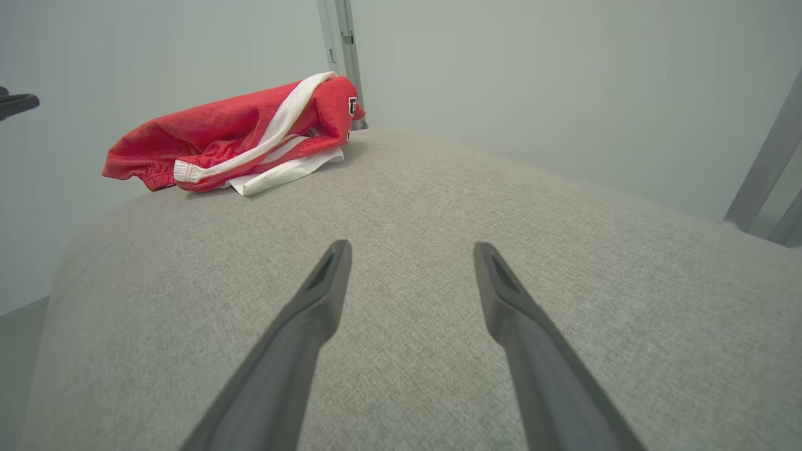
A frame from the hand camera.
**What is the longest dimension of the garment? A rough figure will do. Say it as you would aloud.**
thirty-six centimetres

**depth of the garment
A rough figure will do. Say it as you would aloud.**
thirty-five centimetres

